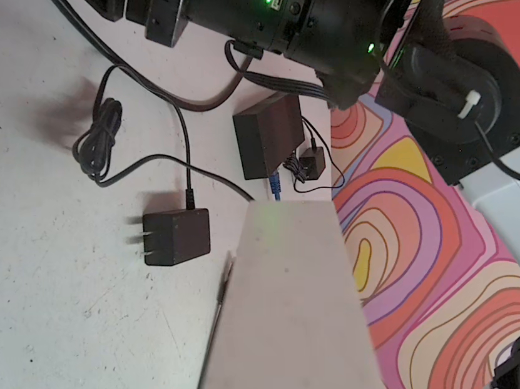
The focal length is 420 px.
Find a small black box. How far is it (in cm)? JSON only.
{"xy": [269, 130], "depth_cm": 45.3}
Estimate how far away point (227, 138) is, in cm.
42.5
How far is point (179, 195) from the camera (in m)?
0.345
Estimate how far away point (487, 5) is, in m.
0.791
